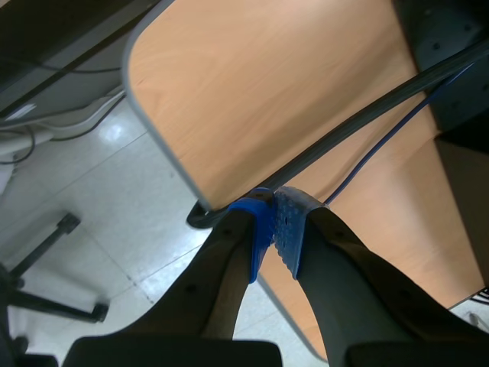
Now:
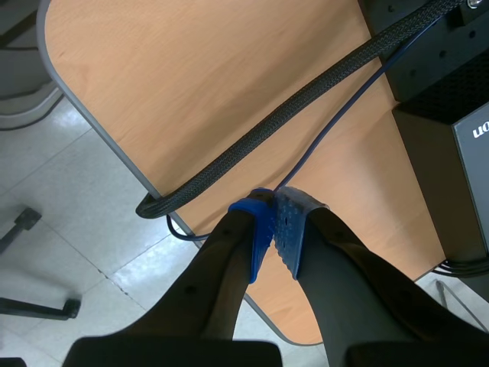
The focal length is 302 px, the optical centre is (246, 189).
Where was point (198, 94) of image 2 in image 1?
[253, 119]
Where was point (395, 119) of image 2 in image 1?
[437, 147]
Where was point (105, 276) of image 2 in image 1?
[134, 283]
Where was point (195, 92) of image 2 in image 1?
[251, 117]
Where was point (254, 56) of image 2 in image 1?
[307, 87]
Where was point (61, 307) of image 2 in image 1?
[90, 310]
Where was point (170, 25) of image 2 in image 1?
[234, 59]
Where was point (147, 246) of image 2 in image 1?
[175, 257]
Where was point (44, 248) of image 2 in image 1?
[80, 252]
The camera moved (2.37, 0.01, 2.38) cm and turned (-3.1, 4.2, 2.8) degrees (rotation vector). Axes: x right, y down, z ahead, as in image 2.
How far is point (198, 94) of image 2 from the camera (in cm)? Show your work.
Match in image 1: (253, 119)
Lens distortion: small
With the camera's turn undone = (253, 119) rotated by (3.1, -4.2, -2.8) degrees = (227, 102)
Disparity in x = 227 - 198 = 29 px
Pixels from centre = 227 - 246 = -19 px
Depth = (focal length * move right - pixels from centre * move ahead) / disparity = (302 * 2.37 - (-19) * 2.38) / 29 = (715.74 - (-45.22)) / 29 = 760.96 / 29 = 26.2 cm
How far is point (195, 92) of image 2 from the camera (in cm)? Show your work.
Match in image 1: (251, 117)
Lens distortion: small
With the camera's turn undone = (251, 117) rotated by (3.1, -4.2, -2.8) degrees = (225, 100)
Disparity in x = 225 - 195 = 30 px
Pixels from centre = 225 - 246 = -21 px
Depth = (focal length * move right - pixels from centre * move ahead) / disparity = (302 * 2.37 - (-21) * 2.38) / 30 = (715.74 - (-49.98)) / 30 = 765.72 / 30 = 25.5 cm
